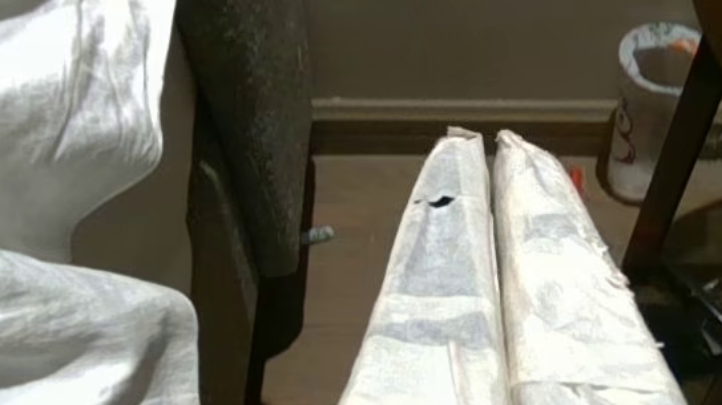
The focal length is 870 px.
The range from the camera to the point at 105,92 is 31.0 centimeters.
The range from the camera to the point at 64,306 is 25.8 centimeters.
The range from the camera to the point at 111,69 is 32.1 centimeters.
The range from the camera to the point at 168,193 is 48.5 centimeters.
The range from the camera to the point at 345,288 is 90.7 centimeters.
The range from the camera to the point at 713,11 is 44.7 centimeters.
